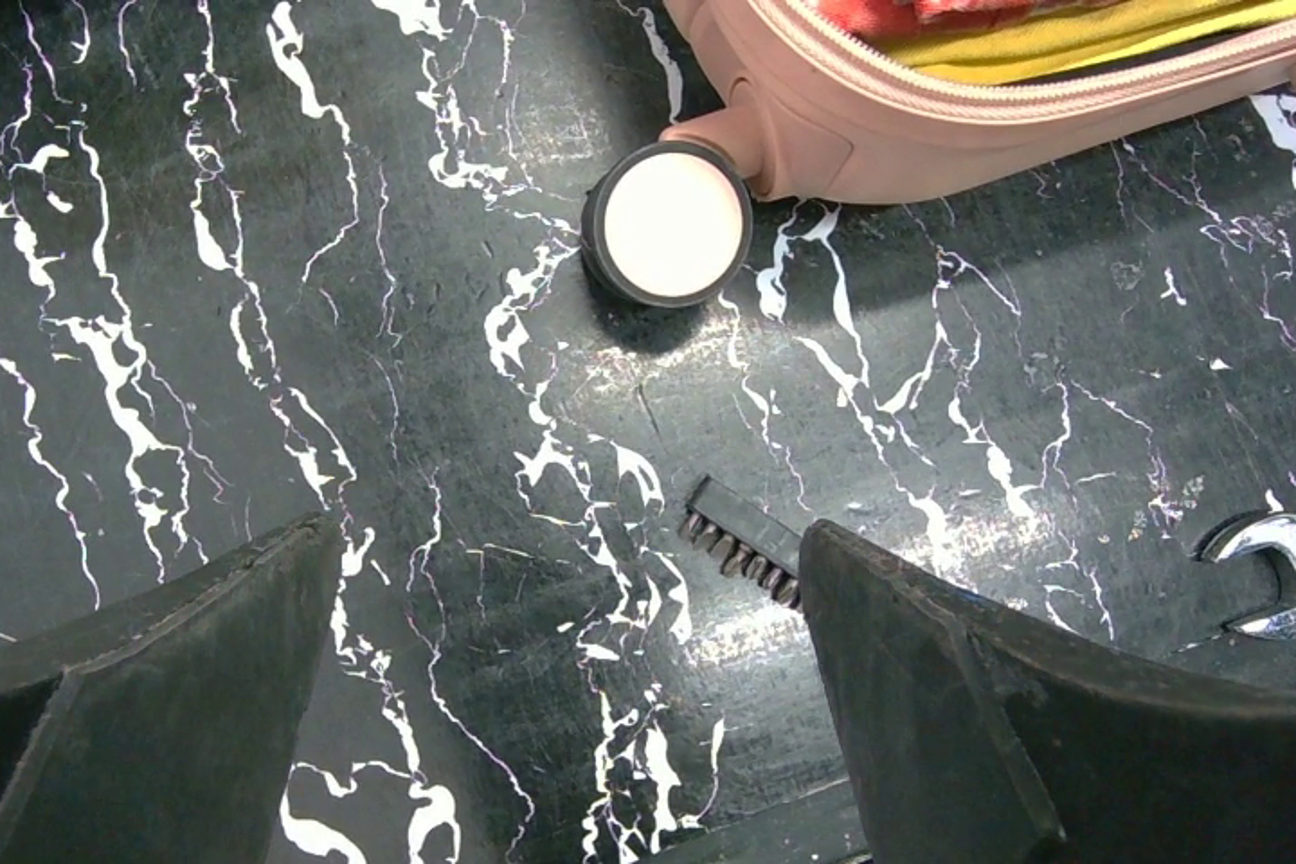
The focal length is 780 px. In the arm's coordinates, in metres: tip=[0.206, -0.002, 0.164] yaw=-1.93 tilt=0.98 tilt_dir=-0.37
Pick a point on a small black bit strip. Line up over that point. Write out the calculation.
Small black bit strip: at (733, 531)
Going straight down, the gripper lands at: (565, 525)
Error right in the picture ≈ 0.063 m
Error up in the picture ≈ -0.002 m
Picture right, in the arm's axes = (cos(yaw), sin(yaw)) = (cos(-1.93), sin(-1.93)) = (-0.352, -0.936)
Picture up, in the arm's axes = (-sin(yaw), cos(yaw)) = (0.936, -0.352)
Move = error right × picture right + error up × picture up = 0.063 × (-0.352, -0.936) + (-0.002) × (0.936, -0.352) = (-0.024, -0.058) m
Target = tip + move = (0.206, -0.002) + (-0.024, -0.058) = (0.182, -0.060) m
Distance to move = √((-0.024)² + (-0.058)²) = 0.063 m
Lined up before moving (within 0.02 m)? 0.063 ≥ 0.02, so no
